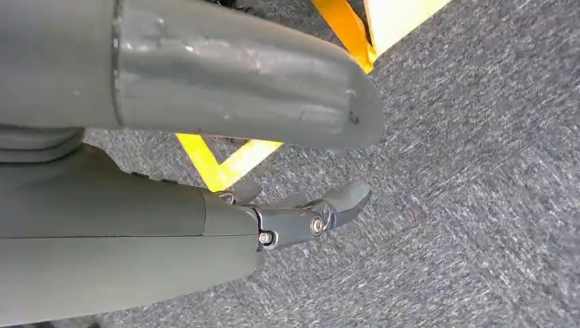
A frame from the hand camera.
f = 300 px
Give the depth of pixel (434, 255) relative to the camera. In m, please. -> 0.573 meters
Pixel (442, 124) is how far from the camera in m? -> 0.569 meters
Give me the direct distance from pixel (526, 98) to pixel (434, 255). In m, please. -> 0.333 meters
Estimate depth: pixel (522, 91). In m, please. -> 0.527 meters
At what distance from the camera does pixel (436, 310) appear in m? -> 0.570 meters
